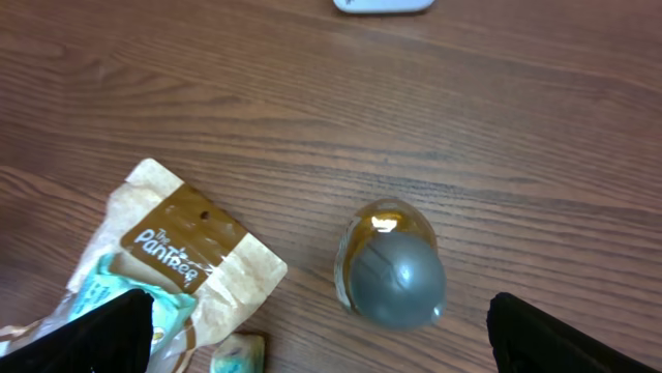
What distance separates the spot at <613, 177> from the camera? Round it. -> about 0.26 metres
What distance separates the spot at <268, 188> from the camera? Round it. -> about 0.28 metres
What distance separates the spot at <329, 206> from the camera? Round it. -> about 0.27 metres
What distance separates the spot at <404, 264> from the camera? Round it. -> about 0.10 metres
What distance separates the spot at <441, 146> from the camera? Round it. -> about 0.28 metres
